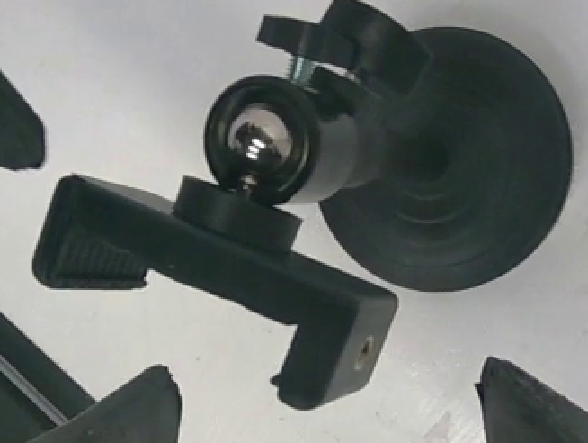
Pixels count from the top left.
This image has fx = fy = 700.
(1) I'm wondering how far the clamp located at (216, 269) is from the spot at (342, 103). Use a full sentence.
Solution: From the spot at (342, 103) to the clamp located at (216, 269) it is 5.4 centimeters.
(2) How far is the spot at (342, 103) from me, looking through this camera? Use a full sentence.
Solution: The estimated depth of the spot at (342, 103) from the camera is 16.7 centimeters.
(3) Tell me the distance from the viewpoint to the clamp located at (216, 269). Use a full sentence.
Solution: The clamp located at (216, 269) is at a depth of 13.7 centimeters.
